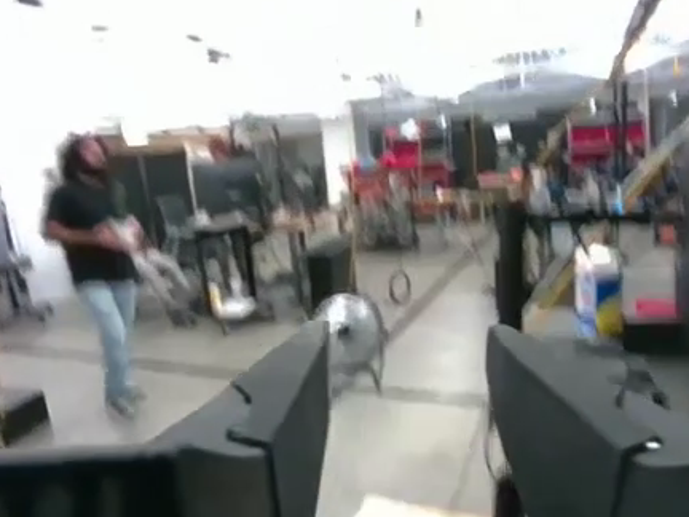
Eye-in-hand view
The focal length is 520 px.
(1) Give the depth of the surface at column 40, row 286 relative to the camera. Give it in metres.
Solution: 5.598
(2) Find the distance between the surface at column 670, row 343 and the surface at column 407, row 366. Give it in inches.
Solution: 100.3
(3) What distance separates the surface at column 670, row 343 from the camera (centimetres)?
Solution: 110.5
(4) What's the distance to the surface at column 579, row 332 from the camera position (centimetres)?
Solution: 126.6
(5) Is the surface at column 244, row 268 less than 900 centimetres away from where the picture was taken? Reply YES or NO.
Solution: YES
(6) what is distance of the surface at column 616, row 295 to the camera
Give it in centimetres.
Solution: 120.5
